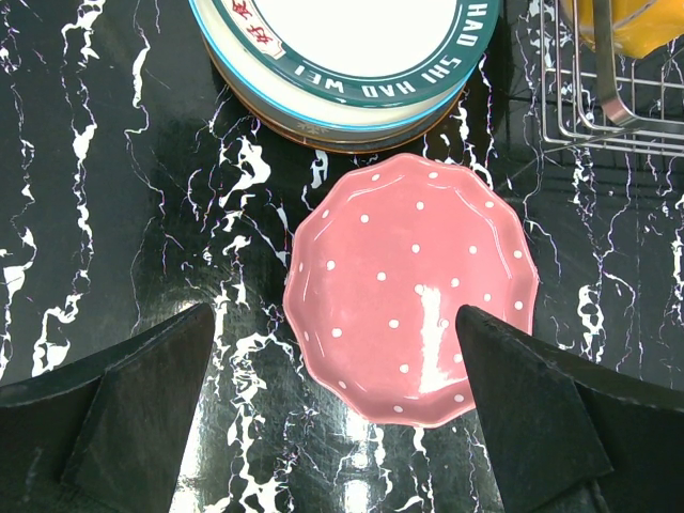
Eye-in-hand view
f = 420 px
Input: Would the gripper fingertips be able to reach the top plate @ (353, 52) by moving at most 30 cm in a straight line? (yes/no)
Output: yes
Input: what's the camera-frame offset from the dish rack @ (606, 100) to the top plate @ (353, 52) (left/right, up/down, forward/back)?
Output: left: 16.1 cm, up: 3.1 cm and forward: 0.3 cm
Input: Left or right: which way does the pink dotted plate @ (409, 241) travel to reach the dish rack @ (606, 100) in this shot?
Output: right
